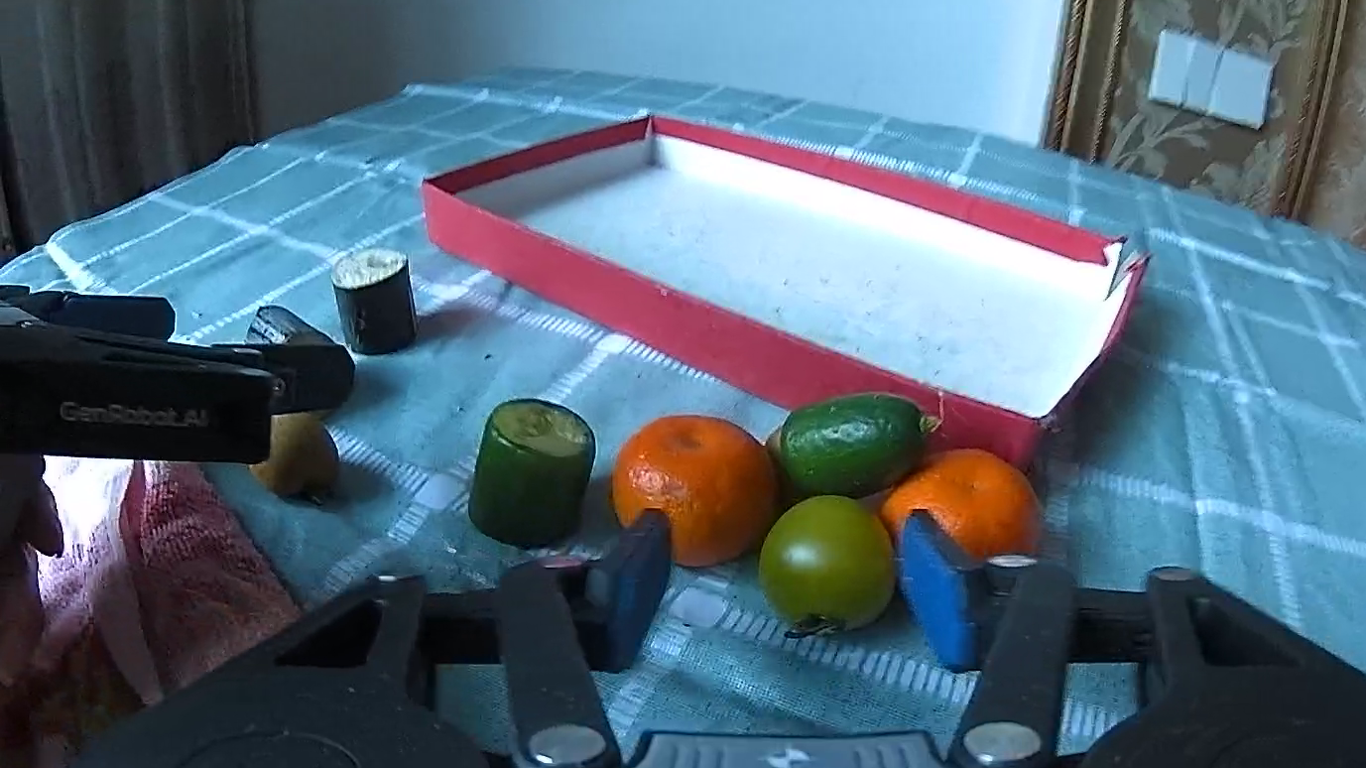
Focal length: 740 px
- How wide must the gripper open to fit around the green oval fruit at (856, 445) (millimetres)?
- 28 millimetres
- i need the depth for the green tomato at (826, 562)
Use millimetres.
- 176 millimetres
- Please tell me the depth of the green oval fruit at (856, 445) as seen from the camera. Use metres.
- 0.195 metres
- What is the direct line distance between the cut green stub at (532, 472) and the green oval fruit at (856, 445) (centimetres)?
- 8.9 centimetres
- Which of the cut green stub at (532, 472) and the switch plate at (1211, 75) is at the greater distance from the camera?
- The switch plate
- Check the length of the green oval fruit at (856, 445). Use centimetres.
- 4.4 centimetres
